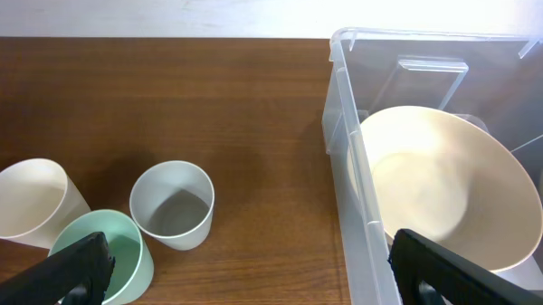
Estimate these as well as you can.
Query: fingertips to the white bowl seen at (457, 195), forward component along the approach axis only?
Result: 21.2 cm
Query: fingertips to the container seen at (469, 75), forward component along the approach axis only?
Result: 31.1 cm
Query: fingertips to the pale green cup seen at (111, 223), forward component along the approach axis only?
Result: 14.4 cm
Query: Tell me the sideways offset of the pale green cup seen at (111, 223) relative to the end effector.
Result: Left by 13.5 cm
